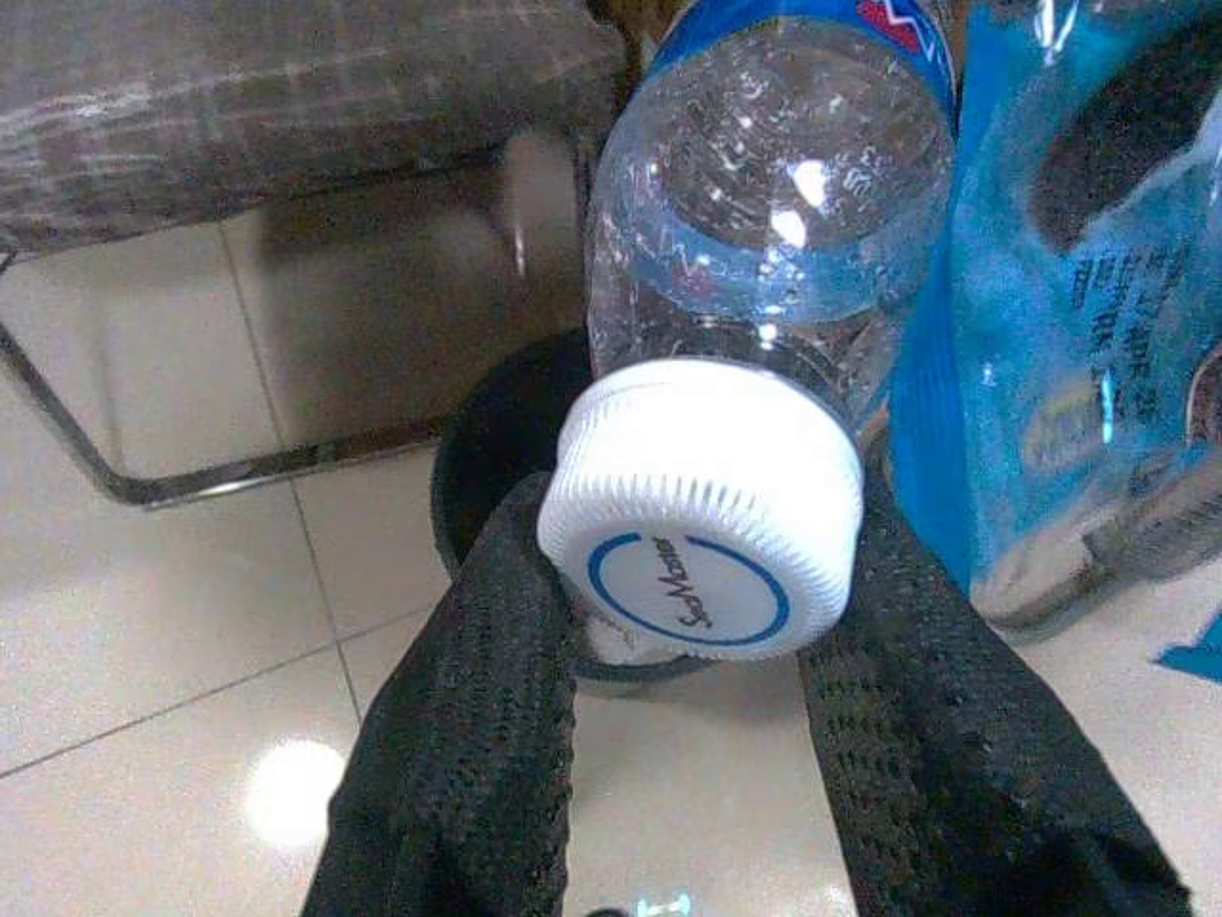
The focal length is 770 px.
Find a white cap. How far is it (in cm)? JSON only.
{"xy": [701, 514], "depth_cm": 6.2}
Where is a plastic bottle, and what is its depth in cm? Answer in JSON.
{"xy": [774, 172], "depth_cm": 8.9}
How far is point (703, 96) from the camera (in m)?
0.094
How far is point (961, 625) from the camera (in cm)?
6.6
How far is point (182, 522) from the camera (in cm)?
73.7
